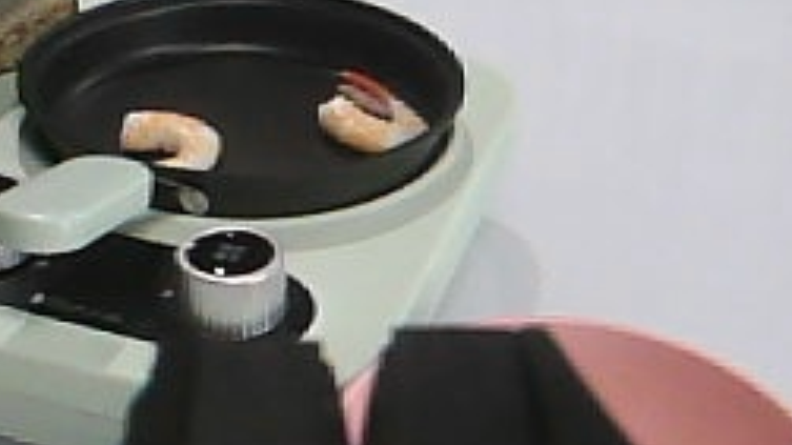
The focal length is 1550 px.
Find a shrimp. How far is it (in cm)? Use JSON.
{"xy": [190, 143], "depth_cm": 54.9}
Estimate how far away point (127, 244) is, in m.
0.48
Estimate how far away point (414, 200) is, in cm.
52.3
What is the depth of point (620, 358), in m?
0.46
